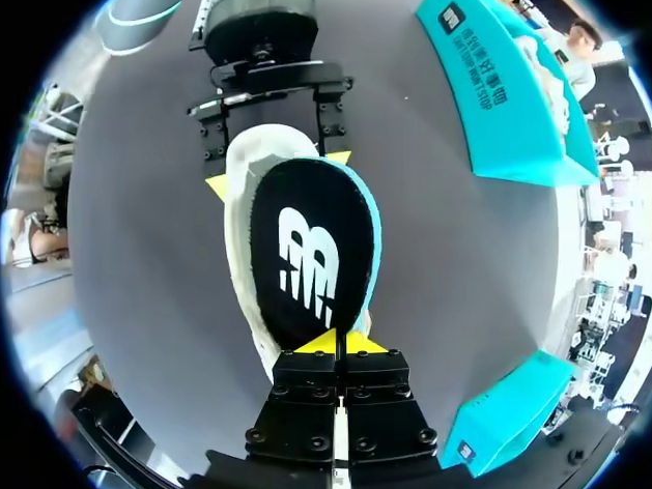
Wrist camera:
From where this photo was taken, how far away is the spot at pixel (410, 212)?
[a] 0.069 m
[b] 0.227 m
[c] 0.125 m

[b]

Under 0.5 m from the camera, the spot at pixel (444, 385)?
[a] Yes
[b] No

[a]

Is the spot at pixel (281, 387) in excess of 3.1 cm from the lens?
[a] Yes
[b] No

[a]

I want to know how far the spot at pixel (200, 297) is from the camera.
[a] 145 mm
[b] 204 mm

[b]

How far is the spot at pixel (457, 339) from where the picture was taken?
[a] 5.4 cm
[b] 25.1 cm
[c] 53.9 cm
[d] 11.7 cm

[b]

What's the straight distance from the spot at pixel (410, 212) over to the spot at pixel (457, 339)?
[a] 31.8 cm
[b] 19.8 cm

[b]

